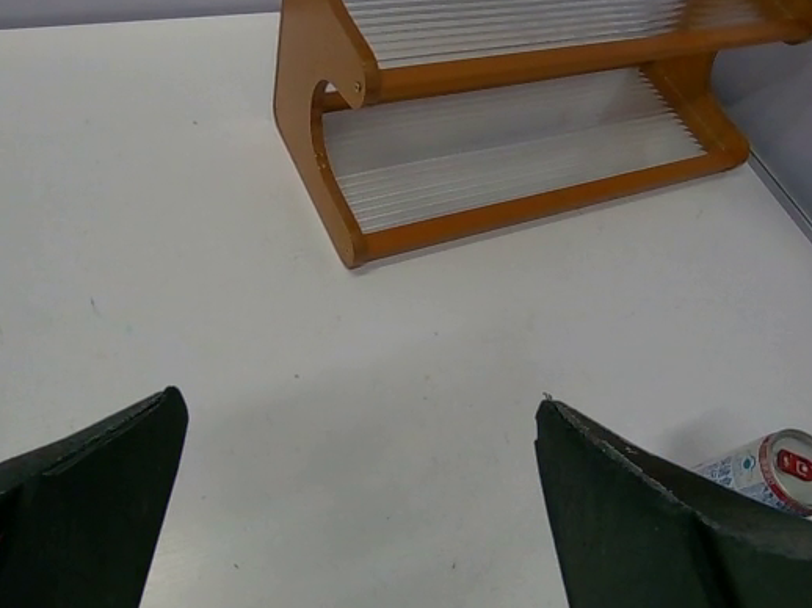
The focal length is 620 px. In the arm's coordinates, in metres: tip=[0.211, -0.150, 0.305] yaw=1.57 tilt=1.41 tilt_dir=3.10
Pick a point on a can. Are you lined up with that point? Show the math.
Can: at (787, 470)
Spot straight below the gripper: (268, 585)
Error right in the picture ≈ 0.297 m
Error up in the picture ≈ 0.060 m
Picture right, in the arm's axes = (cos(yaw), sin(yaw)) = (cos(1.57), sin(1.57)) = (0.001, 1.000)
Picture up, in the arm's axes = (-sin(yaw), cos(yaw)) = (-1.000, 0.001)
Move = error right × picture right + error up × picture up = 0.297 × (0.001, 1.000) + 0.060 × (-1.000, 0.001) = (-0.060, 0.297) m
Goal = tip + move = (0.211, -0.150) + (-0.060, 0.297) = (0.151, 0.147) m
Length of the move = √((-0.060)² + 0.297²) = 0.303 m
Lined up (within 0.02 m)? 0.303 ≥ 0.02, so no
